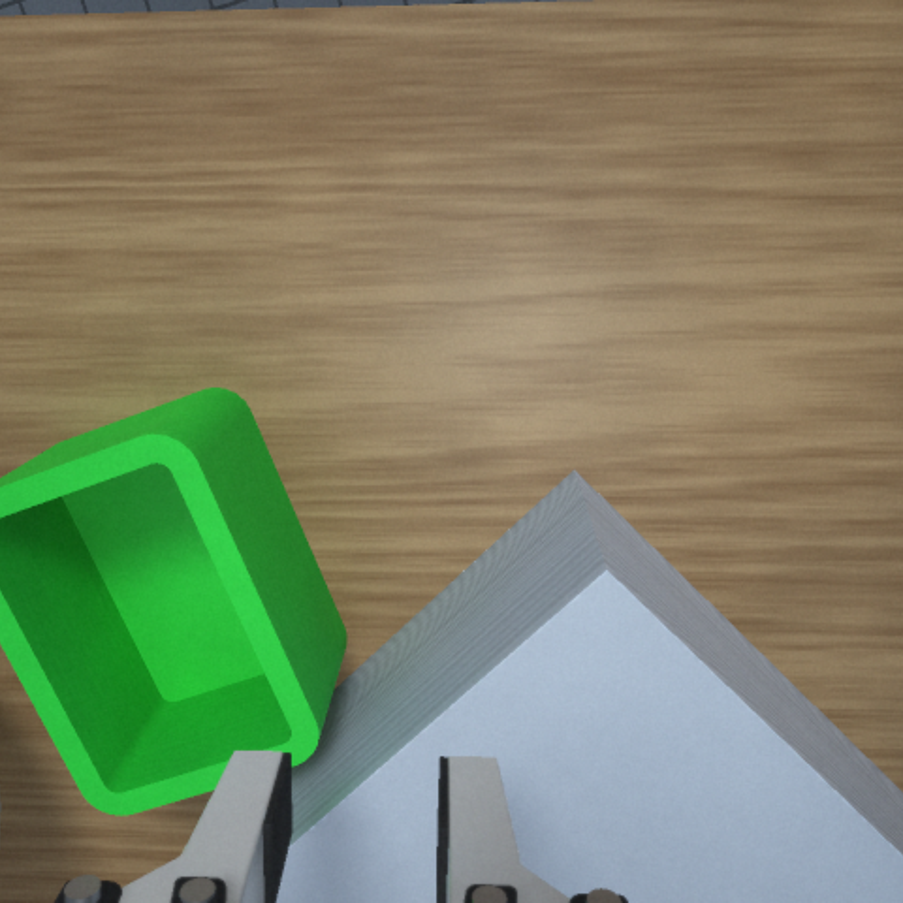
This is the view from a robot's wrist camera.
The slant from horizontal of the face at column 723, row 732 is 0 deg.
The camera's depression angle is 74 deg.
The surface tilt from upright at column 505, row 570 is 0 deg.
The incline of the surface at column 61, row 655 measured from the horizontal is 90 deg.
